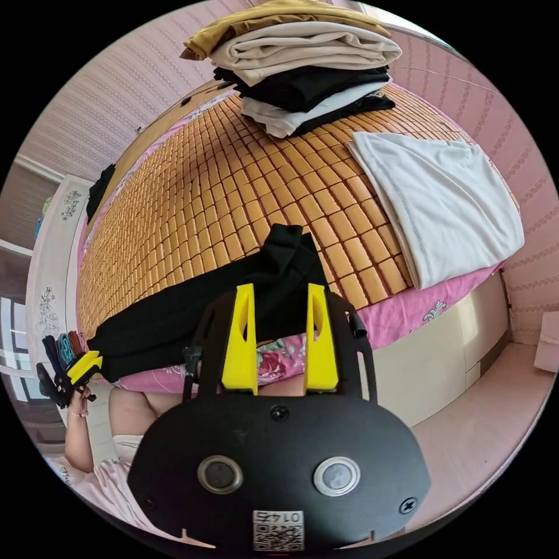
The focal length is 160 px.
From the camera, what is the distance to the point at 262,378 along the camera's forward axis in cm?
23.7

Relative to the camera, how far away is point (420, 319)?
0.616ft

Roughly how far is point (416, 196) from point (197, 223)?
370mm

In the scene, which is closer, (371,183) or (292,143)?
(371,183)

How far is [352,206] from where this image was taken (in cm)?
20.4

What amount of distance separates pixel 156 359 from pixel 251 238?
297 millimetres

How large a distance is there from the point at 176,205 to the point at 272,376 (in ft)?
1.376

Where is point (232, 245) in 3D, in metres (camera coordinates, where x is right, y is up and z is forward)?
(-0.079, 0.066, 0.252)

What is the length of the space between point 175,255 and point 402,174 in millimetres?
424

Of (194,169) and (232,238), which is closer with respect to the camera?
(232,238)

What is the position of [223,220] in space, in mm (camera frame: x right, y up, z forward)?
(-102, 116, 265)

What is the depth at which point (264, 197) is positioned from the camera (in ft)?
0.818

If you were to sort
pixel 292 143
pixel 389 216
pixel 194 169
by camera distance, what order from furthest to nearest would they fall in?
pixel 194 169
pixel 292 143
pixel 389 216

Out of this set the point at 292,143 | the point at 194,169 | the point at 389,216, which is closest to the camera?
the point at 389,216

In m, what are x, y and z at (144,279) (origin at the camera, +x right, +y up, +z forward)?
(-0.333, 0.017, 0.317)

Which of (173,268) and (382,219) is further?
(173,268)

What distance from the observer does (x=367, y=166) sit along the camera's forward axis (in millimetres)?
192

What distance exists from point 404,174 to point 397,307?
19.3cm

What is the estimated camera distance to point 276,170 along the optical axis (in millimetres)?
252

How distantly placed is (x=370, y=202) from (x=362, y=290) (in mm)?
128

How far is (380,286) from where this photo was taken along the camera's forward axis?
0.602 feet

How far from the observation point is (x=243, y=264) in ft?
0.778

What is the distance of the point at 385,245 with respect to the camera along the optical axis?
186 millimetres
